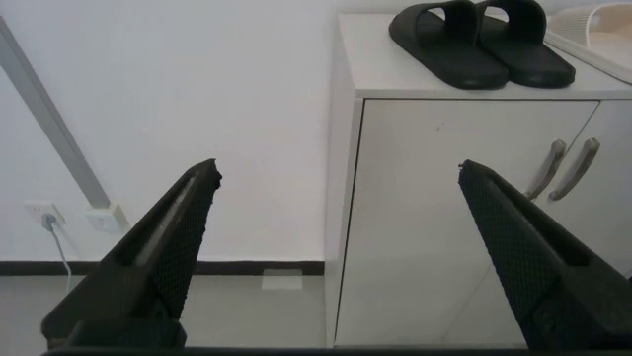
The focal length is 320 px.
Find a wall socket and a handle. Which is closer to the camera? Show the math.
Wall socket: at (38, 208), depth ≈ 74.8 cm
Handle: at (591, 144), depth ≈ 33.8 cm
Depths: 33.8 < 74.8
Closer to the camera: handle
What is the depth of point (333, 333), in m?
0.656
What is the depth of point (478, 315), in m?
0.615
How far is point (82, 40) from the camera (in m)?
0.512
